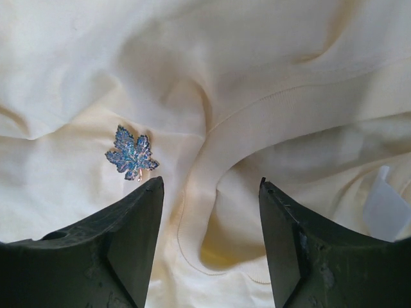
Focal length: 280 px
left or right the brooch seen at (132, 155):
left
